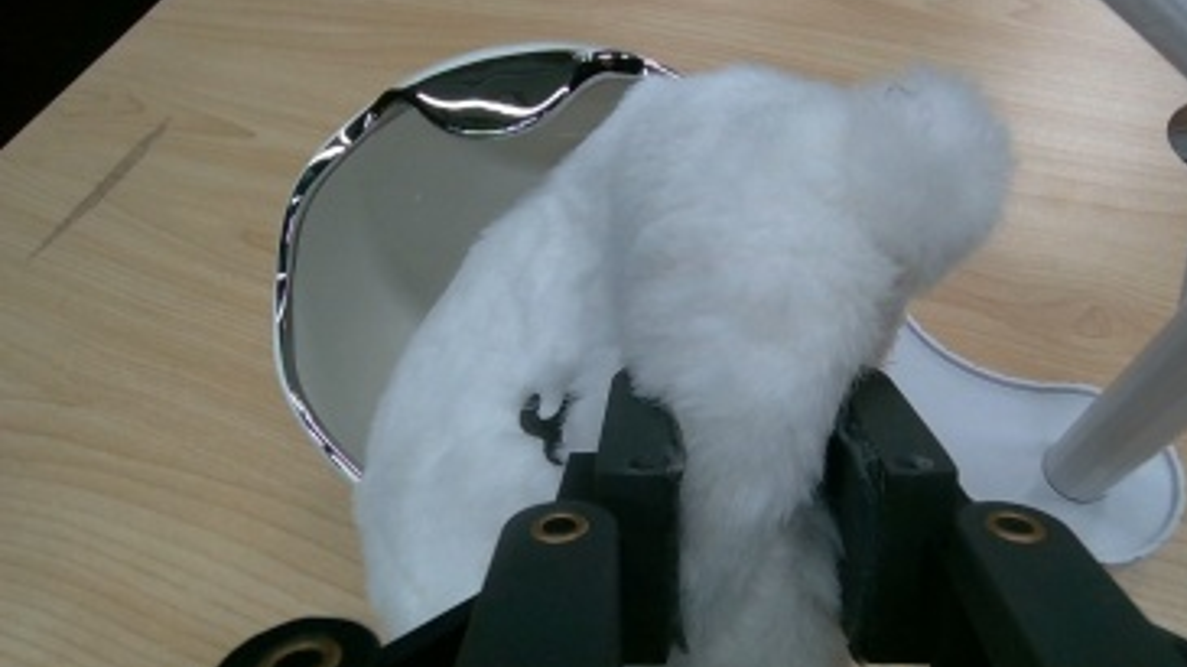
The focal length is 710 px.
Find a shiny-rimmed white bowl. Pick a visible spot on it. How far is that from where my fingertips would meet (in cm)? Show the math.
Where the fingertips would meet: pixel (743, 418), depth ≈ 11.2 cm
Shiny-rimmed white bowl: pixel (427, 164), depth ≈ 18.5 cm
Forward = object depth − fingertip depth = 18.5 − 11.2 = 7.3 cm
Right of the fingertips ≈ -7.7 cm
Down from the fingertips ≈ -6.2 cm
Total distance = √(forward² + right² + down²) = √(7.3² + (-7.7)² + (-6.2)²) = 12.3 cm
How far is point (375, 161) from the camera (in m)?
0.18
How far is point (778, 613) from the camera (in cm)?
8.4
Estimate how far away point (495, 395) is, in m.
0.13
